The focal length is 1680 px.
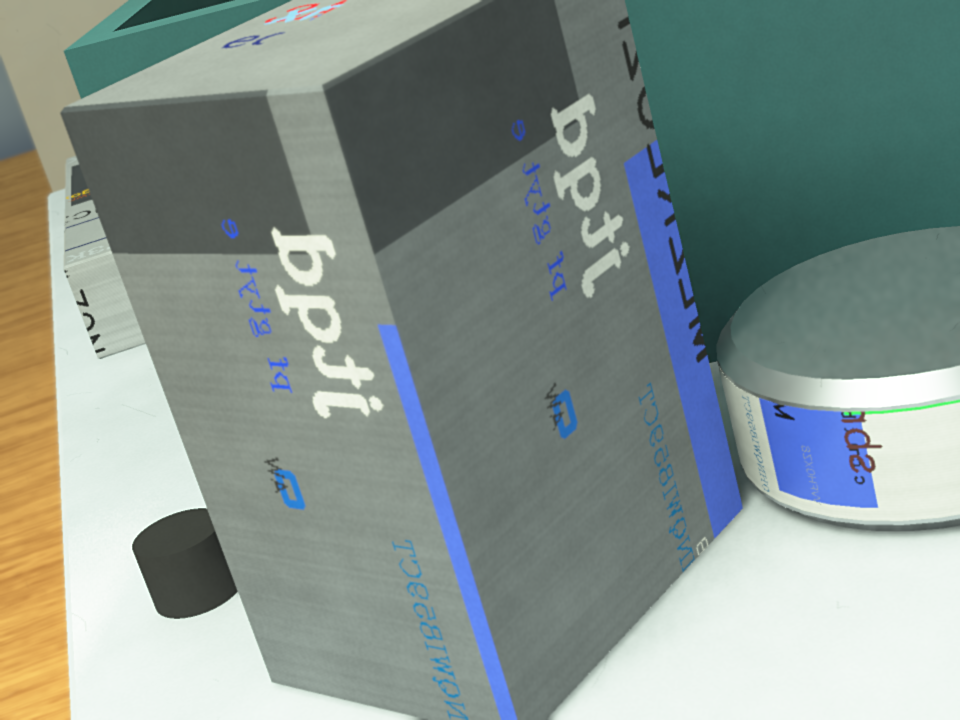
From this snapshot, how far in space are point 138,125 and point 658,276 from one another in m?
0.108

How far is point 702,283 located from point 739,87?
0.171 feet

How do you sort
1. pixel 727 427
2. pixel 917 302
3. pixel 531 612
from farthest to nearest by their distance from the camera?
1. pixel 727 427
2. pixel 917 302
3. pixel 531 612

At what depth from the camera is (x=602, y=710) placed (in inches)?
12.35

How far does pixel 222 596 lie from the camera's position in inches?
15.37

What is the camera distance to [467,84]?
289mm

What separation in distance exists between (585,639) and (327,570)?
0.168 feet

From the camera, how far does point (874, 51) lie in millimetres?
405

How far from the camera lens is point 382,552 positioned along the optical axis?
0.308 metres

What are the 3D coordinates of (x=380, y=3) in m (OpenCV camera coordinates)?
(-0.019, -0.067, 0.316)

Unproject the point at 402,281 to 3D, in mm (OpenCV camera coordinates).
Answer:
(-13, -13, 278)

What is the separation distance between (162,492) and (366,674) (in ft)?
0.481

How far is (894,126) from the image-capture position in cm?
41.2

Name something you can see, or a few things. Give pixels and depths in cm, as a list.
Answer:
- cap (184,564): 38.4 cm

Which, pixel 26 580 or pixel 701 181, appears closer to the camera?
pixel 701 181

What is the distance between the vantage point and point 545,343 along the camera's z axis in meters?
0.309

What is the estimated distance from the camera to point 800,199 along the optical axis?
422 millimetres

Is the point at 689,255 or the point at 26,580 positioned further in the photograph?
the point at 26,580
